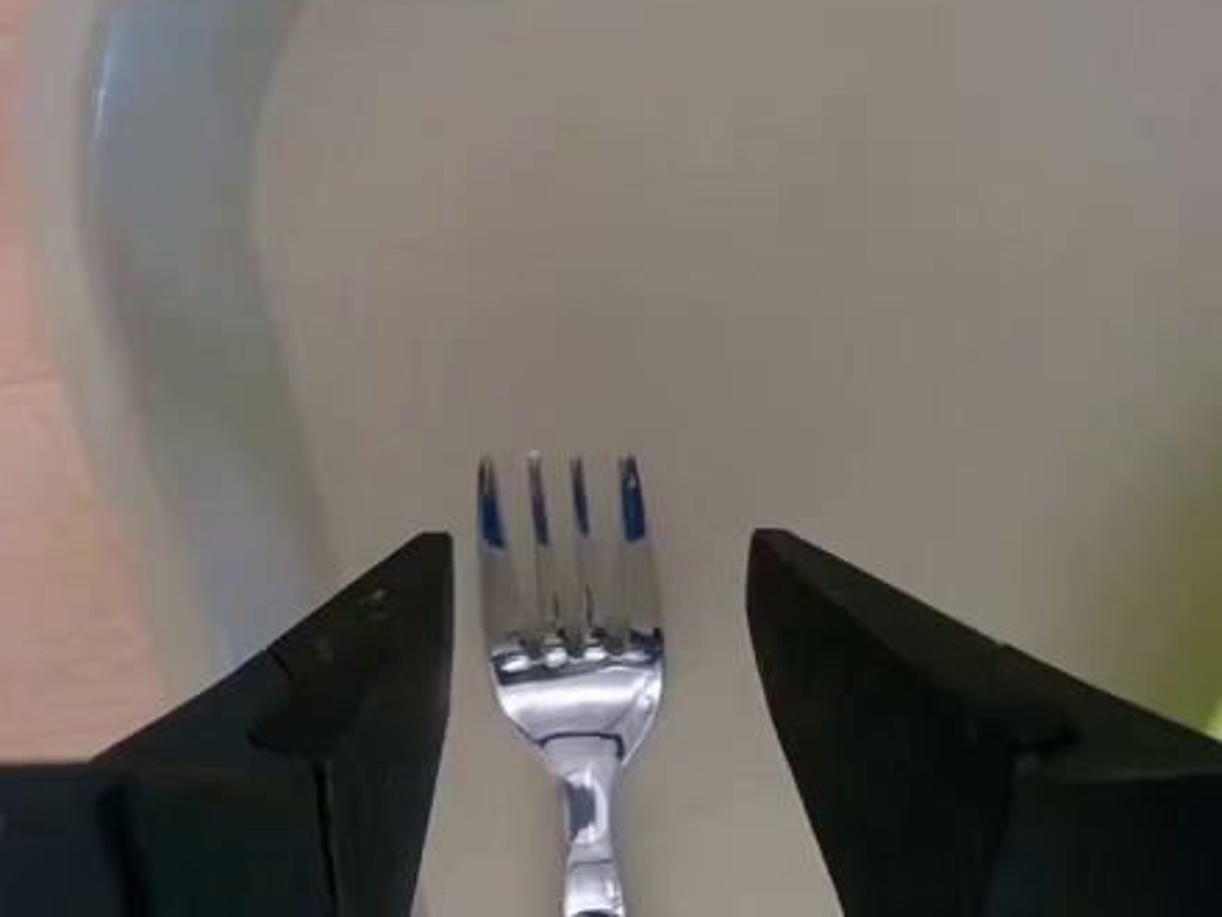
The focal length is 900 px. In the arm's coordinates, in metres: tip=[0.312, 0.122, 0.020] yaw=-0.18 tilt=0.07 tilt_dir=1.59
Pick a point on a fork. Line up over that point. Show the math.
Fork: at (576, 640)
Going straight down, the gripper lands at: (590, 513)
Gap right in the image ≈ -0.002 m
Gap up in the image ≈ -0.019 m
Image right, in the arm's axes = (cos(yaw), sin(yaw)) = (cos(-0.18), sin(-0.18)) = (0.984, -0.179)
Image up, in the arm's axes = (-sin(yaw), cos(yaw)) = (0.179, 0.984)
Move = gap right · image right + gap up · image up = -0.002 · (0.984, -0.179) + (-0.019) · (0.179, 0.984) = (-0.005, -0.018) m
Goal = tip + move = (0.312, 0.122) + (-0.005, -0.018) = (0.307, 0.104) m
Distance to move = √((-0.005)² + (-0.018)²) = 0.019 m
Lined up before moving (within 0.02 m)? 0.019 < 0.02, so yes
